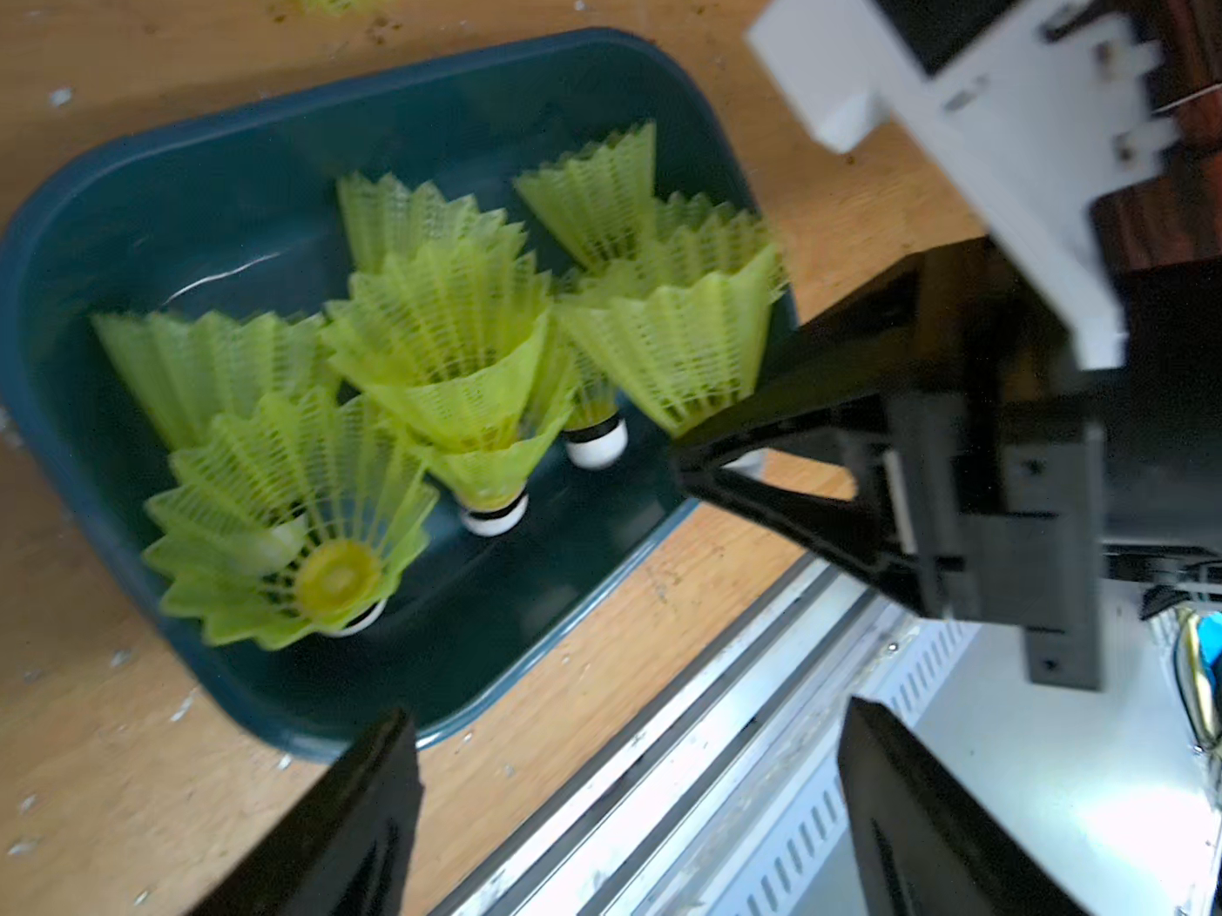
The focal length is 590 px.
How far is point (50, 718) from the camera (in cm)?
16.9
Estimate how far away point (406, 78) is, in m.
0.179
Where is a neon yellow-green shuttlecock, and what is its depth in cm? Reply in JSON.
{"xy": [296, 508], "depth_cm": 17.5}
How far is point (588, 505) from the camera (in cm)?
24.8
